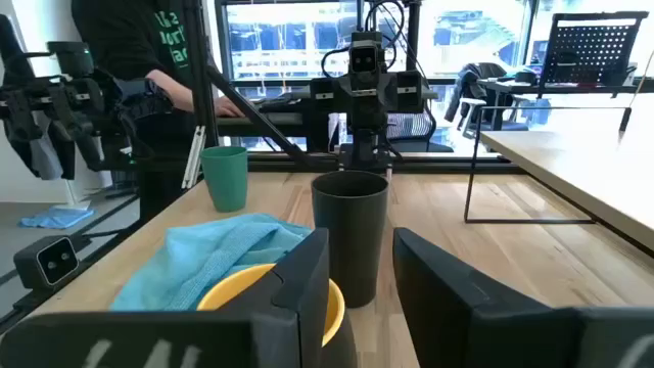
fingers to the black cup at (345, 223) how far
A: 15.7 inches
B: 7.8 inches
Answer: B
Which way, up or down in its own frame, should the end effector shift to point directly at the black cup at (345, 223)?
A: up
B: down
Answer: B
